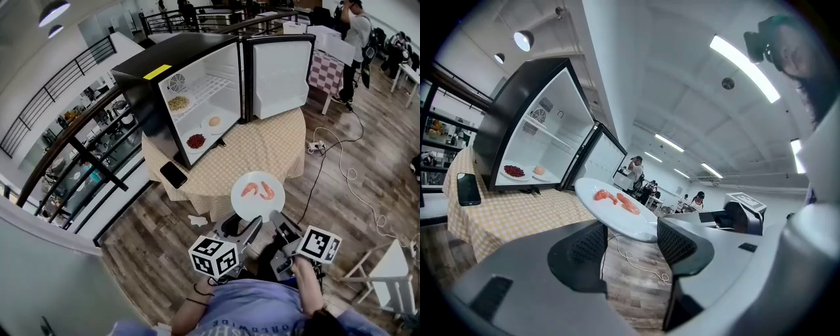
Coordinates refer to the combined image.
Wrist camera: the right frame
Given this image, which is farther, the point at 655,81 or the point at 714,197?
the point at 714,197

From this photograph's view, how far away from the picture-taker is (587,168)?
623mm

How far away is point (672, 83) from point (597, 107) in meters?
3.097

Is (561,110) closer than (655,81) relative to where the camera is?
Yes

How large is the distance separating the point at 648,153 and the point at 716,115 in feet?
13.565

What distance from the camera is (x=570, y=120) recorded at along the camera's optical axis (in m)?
0.542

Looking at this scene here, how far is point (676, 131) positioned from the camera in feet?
12.401

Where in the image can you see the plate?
[617,212]

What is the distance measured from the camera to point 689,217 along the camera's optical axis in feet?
0.379

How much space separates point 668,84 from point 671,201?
621.5 centimetres

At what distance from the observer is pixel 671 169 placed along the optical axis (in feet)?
20.814

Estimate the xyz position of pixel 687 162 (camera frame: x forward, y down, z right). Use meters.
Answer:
(5.402, -0.403, 3.339)

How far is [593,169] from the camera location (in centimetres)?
67.1

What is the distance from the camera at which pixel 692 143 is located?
3.845 m

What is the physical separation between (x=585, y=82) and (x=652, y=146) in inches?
179.09

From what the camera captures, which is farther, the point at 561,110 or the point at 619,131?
the point at 619,131

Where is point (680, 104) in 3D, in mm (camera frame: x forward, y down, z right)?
(2620, -2046, 1577)

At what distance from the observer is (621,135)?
3.841 meters
